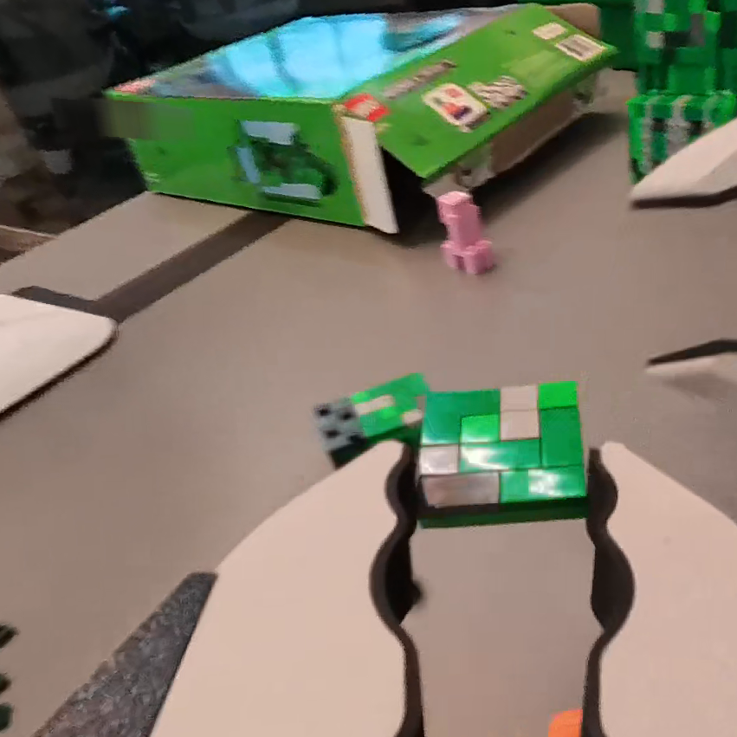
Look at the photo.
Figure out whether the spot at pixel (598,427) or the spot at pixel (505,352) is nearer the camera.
The nearer one is the spot at pixel (598,427).
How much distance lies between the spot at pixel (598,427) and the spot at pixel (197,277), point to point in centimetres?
Somewhere around 31.3 cm.
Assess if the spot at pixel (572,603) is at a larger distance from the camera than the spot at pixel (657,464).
No
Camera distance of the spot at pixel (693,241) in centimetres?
I'd say 37.1 cm.
